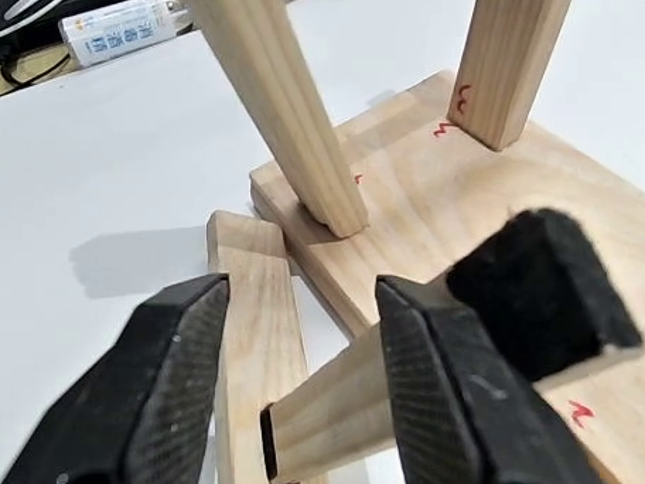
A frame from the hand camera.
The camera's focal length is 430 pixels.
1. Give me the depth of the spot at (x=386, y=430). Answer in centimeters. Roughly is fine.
The spot at (x=386, y=430) lies at roughly 10 centimeters from the camera.
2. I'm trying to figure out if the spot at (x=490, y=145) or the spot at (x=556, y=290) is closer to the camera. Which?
From the camera's viewpoint, the closer of the spot at (x=490, y=145) and the spot at (x=556, y=290) is the spot at (x=556, y=290).
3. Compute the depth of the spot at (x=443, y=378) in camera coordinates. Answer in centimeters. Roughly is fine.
From where the picture was taken, the spot at (x=443, y=378) is about 6 centimeters away.
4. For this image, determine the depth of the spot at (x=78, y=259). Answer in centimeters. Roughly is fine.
From the viewpoint of this photo, the spot at (x=78, y=259) is 24 centimeters away.
